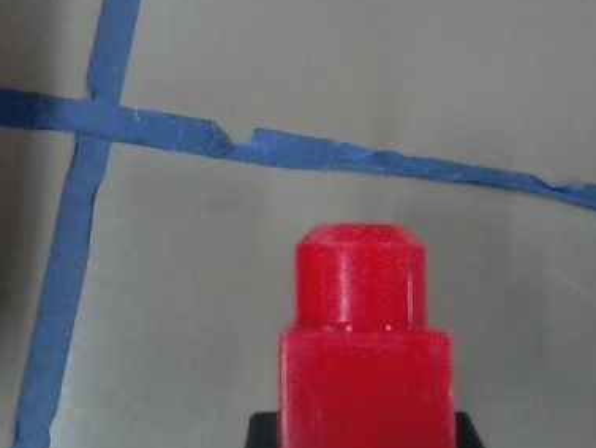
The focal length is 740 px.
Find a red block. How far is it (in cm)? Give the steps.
Position in the image: (367, 437)
Endpoints: (280, 387), (451, 387)
Size in the image = 451 − 280 = 171 px
True size ≈ 3.1 cm
Depth = focal length × true size ÷ size in the image = 740 × 3.1 ÷ 171 = 13.4 cm
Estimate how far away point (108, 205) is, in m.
0.195
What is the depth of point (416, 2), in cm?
20.3
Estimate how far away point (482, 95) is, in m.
0.201
